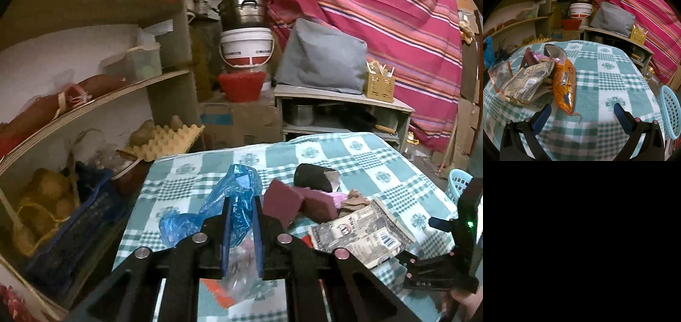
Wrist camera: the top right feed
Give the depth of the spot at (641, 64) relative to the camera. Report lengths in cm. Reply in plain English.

From the lens, the spot at (641, 64) is about 62.9 centimetres away.

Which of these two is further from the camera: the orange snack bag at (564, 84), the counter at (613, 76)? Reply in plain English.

In terms of distance to the camera, between the orange snack bag at (564, 84) and the counter at (613, 76) the larger belongs to the counter.

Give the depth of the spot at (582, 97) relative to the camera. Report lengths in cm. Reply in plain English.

In this image, the depth of the spot at (582, 97) is roughly 16.0 centimetres.

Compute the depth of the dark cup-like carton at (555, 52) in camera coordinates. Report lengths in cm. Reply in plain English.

In camera coordinates, the dark cup-like carton at (555, 52) has a depth of 20.8 centimetres.

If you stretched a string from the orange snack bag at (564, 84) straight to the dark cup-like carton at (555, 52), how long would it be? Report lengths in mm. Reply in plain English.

The 3D distance between the orange snack bag at (564, 84) and the dark cup-like carton at (555, 52) comes to 124 millimetres.

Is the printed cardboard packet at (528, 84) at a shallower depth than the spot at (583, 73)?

Yes

